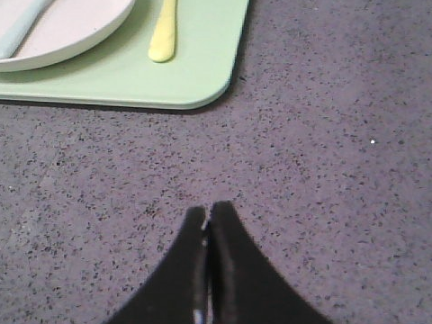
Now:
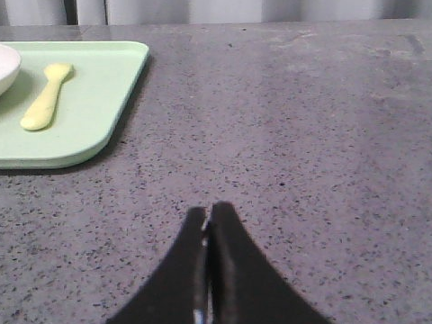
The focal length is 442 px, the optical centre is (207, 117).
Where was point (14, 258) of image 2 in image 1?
[167, 202]
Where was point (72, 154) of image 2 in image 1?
[201, 100]
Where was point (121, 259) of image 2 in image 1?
[253, 213]
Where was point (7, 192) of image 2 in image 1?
[149, 131]
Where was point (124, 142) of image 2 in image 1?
[243, 79]
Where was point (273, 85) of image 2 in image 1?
[397, 2]
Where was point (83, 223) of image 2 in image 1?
[216, 171]
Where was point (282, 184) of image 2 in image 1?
[401, 143]
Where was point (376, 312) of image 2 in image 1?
out of view
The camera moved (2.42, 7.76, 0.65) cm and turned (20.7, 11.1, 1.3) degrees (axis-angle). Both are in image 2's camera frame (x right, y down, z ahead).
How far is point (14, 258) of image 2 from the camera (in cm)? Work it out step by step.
In image 1: (167, 202)
Lens distortion: small
Without the rotation = (167, 202) rotated by (-20.7, -11.1, -1.3) degrees = (68, 399)
Disparity in y = 399 − 258 = 141 px
Pixels from centre = 399 − 117 = 282 px
Depth = (focal length × move down − pixels from centre × move ahead) / disparity = (442 × 7.76 − 282 × 0.65) / 141 = (3429.92 − 183.3) / 141 = 3246.62 / 141 = 23.0 cm
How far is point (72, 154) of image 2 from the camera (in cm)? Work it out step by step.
In image 1: (201, 100)
Lens distortion: small
Without the rotation = (201, 100) rotated by (-20.7, -11.1, -1.3) degrees = (112, 268)
Disparity in y = 268 − 154 = 114 px
Pixels from centre = 268 − 117 = 151 px
Depth = (focal length × move down − pixels from centre × move ahead) / disparity = (442 × 7.76 − 151 × 0.65) / 114 = (3429.92 − 98.15) / 114 = 3331.77 / 114 = 29.2 cm
